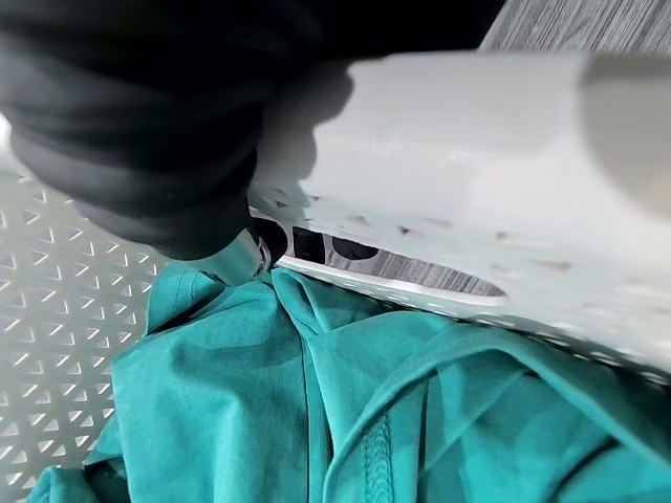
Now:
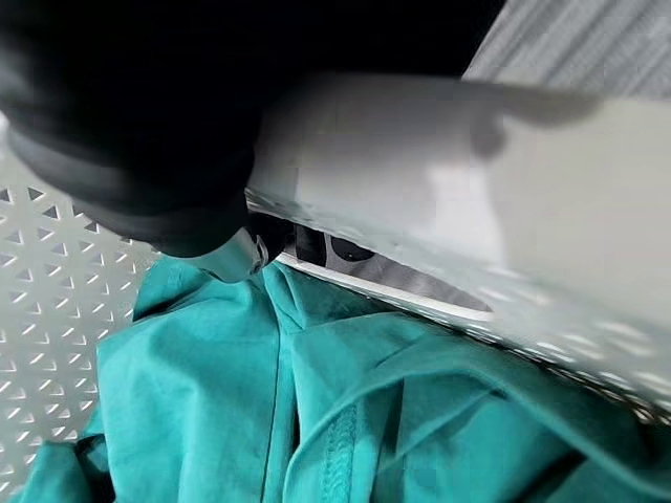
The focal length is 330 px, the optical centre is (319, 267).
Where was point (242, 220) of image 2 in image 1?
on the gripper
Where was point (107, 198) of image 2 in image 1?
on the gripper
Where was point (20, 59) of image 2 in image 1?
on the gripper
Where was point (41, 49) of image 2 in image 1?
on the gripper
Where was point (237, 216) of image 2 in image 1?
on the gripper
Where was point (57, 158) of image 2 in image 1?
on the gripper
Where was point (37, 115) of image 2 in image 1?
on the gripper
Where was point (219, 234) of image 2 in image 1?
on the gripper
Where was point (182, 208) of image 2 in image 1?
on the gripper
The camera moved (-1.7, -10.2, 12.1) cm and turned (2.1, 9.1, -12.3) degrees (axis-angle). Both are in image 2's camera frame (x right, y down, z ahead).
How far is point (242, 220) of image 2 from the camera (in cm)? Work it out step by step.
Match in image 1: it moves with the camera, so can't triangulate
Estimated depth ≈ 7.8 cm
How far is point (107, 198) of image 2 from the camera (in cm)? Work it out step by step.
Match in image 1: it moves with the camera, so can't triangulate
Estimated depth ≈ 5.8 cm
